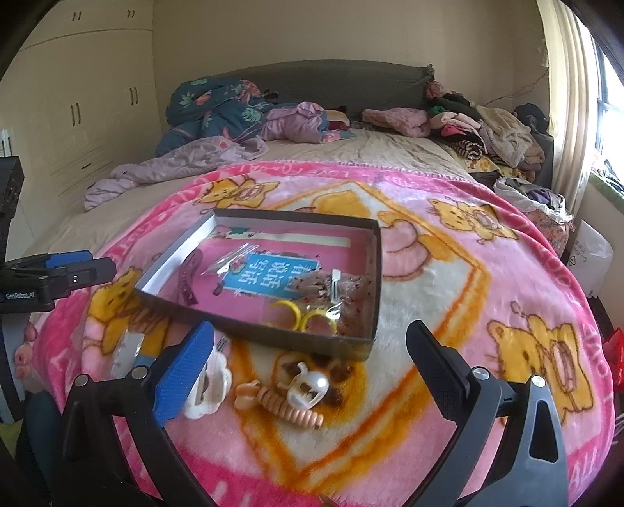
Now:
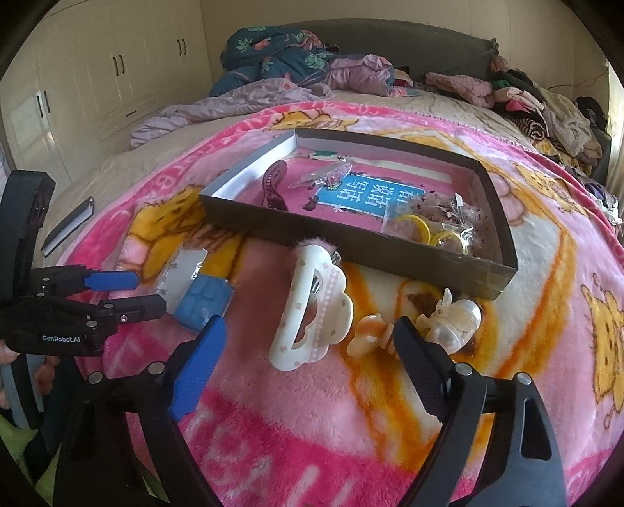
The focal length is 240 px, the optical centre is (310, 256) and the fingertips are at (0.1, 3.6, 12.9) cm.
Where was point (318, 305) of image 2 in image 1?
[208, 378]
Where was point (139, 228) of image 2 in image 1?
[95, 311]
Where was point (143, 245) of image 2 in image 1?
[100, 325]
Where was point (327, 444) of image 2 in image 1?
[228, 467]
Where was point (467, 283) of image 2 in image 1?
[337, 351]
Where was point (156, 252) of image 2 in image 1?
[110, 332]
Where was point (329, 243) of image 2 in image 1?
[218, 330]
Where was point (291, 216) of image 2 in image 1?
[194, 310]
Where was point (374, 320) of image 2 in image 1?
[248, 386]
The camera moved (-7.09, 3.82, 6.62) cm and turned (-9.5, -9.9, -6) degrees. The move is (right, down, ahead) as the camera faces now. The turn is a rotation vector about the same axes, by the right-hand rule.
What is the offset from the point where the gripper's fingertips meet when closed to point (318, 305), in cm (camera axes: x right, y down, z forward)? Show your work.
Match in image 1: (208, 378)
Lens distortion: too large to triangulate
Depth ≈ 13.6 cm
Right of the camera = (x − centre x) × depth / focal length = (318 − 310) × 13.6 / 240 = 0.5 cm
Down from the camera = (y − centre y) × depth / focal length = (305 − 256) × 13.6 / 240 = 2.8 cm
From the fingertips = (right, down, depth) − fingertips = (0.5, 2.8, 13.6) − (0.1, 3.6, 12.9) = (0.4, -0.8, 0.7) cm
Would the fingertips close on that exact spot? maybe
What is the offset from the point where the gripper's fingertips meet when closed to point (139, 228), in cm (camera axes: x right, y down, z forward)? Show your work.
Match in image 1: (95, 311)
Lens distortion: too large to triangulate
Depth ≈ 23.7 cm
Right of the camera ≈ -20.9 cm
Down from the camera ≈ -3.4 cm
From the fingertips = (right, down, depth) − fingertips = (-20.9, -3.4, 23.7) − (0.1, 3.6, 12.9) = (-21.0, -7.0, 10.8) cm
Would the fingertips close on that exact spot? no
